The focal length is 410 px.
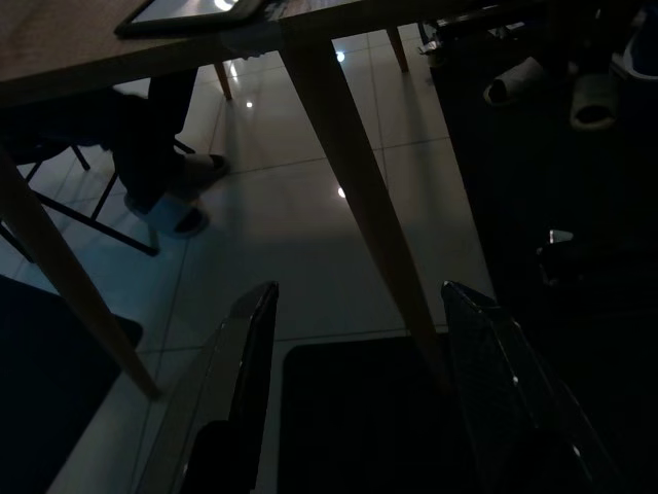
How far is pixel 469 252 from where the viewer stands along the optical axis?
95.7 centimetres

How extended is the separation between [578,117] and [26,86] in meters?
1.234

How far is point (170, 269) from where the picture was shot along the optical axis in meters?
1.124

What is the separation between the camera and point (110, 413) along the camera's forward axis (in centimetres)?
91.3

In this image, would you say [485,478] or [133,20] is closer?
[485,478]

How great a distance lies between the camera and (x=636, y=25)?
986 millimetres

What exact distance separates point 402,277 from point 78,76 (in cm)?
41.3

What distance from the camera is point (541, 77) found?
46.39 inches

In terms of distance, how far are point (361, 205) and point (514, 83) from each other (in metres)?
0.978

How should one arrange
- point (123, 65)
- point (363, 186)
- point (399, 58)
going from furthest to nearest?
point (399, 58) → point (363, 186) → point (123, 65)

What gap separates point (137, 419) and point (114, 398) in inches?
3.42

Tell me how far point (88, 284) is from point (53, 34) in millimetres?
490

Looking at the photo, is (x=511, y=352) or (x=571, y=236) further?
(x=571, y=236)

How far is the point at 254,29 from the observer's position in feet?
0.665

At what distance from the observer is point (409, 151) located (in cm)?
119.9

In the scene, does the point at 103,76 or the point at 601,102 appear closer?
the point at 103,76

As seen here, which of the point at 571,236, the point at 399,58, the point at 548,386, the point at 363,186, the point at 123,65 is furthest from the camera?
the point at 399,58

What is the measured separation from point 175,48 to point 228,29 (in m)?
0.034

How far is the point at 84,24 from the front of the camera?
0.280 meters

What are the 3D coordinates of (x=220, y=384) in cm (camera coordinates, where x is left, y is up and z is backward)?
(1.9, -2.4, -7.1)

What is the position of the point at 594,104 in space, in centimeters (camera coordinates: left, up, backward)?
(-69.5, 37.2, -107.9)

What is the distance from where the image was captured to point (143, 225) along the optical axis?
4.075ft

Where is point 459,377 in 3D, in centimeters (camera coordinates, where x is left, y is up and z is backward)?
(-3.1, -3.2, -9.9)
